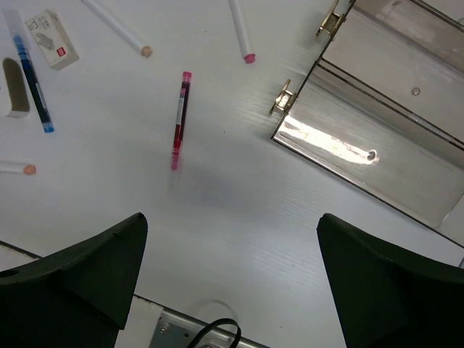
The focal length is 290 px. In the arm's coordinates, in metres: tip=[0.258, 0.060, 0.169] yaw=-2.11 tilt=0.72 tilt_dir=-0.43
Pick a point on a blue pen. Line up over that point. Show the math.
Blue pen: at (15, 25)
Going straight down, the gripper lands at: (249, 174)
Error right in the picture: about -0.269 m
Error up in the picture: about 0.173 m
Picture right, in the arm's axes = (cos(yaw), sin(yaw)) = (cos(-2.11), sin(-2.11)) = (-0.513, -0.858)
Picture up, in the arm's axes = (-sin(yaw), cos(yaw)) = (0.858, -0.513)
Move = error right * picture right + error up * picture up = -0.269 * (-0.513, -0.858) + 0.173 * (0.858, -0.513) = (0.286, 0.142) m
Target = tip + move = (0.258, 0.060) + (0.286, 0.142) = (0.544, 0.202) m
Distance to move = sqrt(0.286^2 + 0.142^2) = 0.319 m
Lined up before the move (within 0.02 m)? 0.319 >= 0.02, so no
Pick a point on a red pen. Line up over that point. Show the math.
Red pen: at (187, 75)
Going straight down, the gripper lands at: (249, 174)
Error right in the picture: about -0.069 m
Error up in the picture: about 0.111 m
Picture right, in the arm's axes = (cos(yaw), sin(yaw)) = (cos(-2.11), sin(-2.11)) = (-0.513, -0.858)
Picture up, in the arm's axes = (-sin(yaw), cos(yaw)) = (0.858, -0.513)
Move = error right * picture right + error up * picture up = -0.069 * (-0.513, -0.858) + 0.111 * (0.858, -0.513) = (0.131, 0.002) m
Target = tip + move = (0.258, 0.060) + (0.131, 0.002) = (0.389, 0.062) m
Distance to move = sqrt(0.131^2 + 0.002^2) = 0.131 m
Lined up before the move (within 0.02 m)? 0.131 >= 0.02, so no
